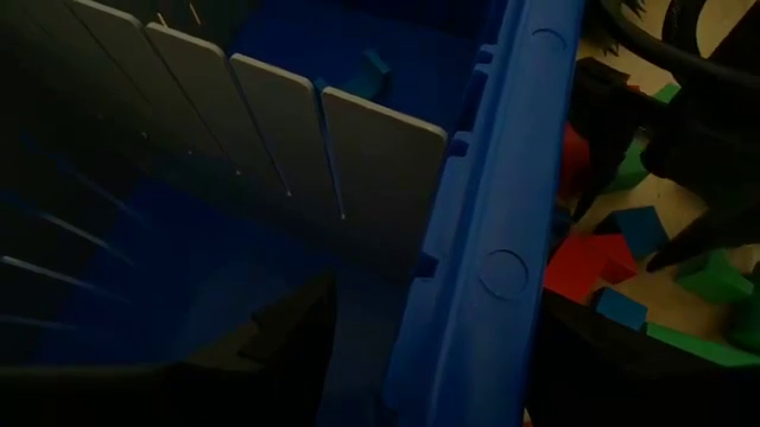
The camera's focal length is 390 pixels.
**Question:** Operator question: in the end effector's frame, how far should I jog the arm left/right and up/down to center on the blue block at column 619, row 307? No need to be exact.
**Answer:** 0.15 m to the right, then 0.09 m down.

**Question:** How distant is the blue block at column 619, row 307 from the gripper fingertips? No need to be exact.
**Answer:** Approx. 0.21 m.

